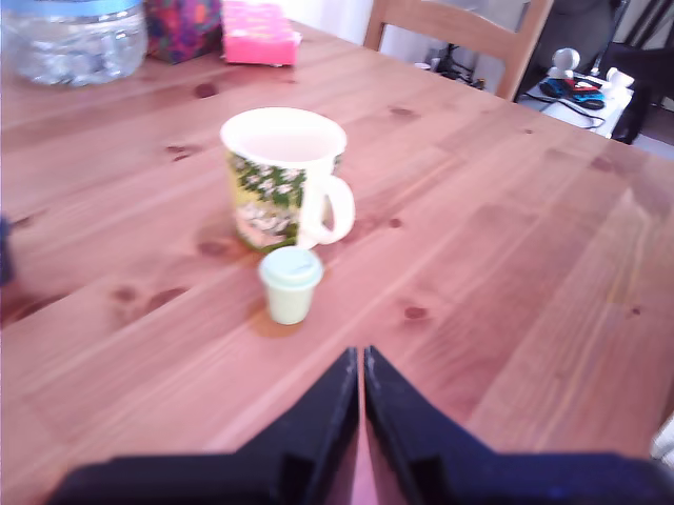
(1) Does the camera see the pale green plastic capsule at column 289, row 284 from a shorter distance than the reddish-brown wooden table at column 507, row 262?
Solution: Yes.
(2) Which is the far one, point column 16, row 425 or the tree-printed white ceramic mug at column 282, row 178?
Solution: The tree-printed white ceramic mug at column 282, row 178.
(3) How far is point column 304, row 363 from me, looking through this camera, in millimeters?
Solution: ~277mm.
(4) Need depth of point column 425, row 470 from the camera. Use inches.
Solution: ~2.4in.
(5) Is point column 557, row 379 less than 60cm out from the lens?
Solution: Yes.
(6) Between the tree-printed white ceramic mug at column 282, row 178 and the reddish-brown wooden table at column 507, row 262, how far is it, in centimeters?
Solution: ~18.9cm.
